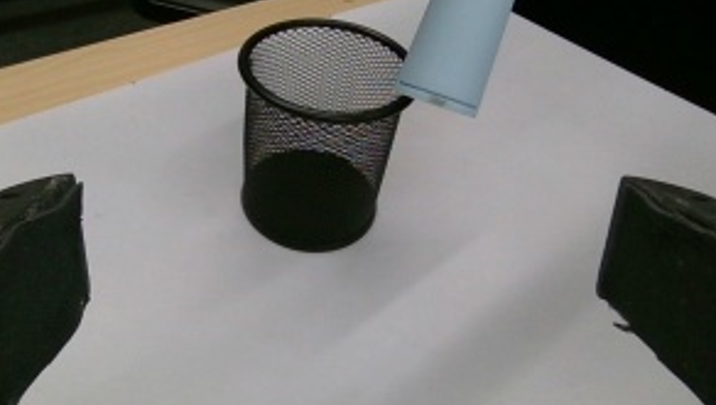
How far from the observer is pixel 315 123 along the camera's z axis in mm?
238

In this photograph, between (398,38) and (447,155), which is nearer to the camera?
(447,155)

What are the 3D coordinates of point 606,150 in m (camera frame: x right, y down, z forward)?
(0.191, -0.040, 0.430)

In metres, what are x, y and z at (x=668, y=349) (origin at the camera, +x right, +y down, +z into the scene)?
(0.048, 0.023, 0.087)

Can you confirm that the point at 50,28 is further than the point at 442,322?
Yes

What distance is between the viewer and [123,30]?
1599 millimetres

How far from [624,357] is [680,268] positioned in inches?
9.54

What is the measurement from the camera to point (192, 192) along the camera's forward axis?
0.318m

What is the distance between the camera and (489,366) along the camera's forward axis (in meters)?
0.275

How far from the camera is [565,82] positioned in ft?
1.628

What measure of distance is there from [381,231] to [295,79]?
10.4 centimetres

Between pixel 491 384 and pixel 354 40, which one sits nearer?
pixel 491 384

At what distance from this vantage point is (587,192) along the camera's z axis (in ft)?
1.272

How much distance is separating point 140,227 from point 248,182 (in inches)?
2.63

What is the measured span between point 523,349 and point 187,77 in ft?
0.984

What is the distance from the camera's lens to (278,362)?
0.834 ft

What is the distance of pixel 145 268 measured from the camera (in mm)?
275

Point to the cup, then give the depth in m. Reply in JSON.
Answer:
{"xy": [322, 131], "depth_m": 0.242}

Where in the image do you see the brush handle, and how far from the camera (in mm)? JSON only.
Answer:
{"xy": [472, 3], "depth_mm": 174}
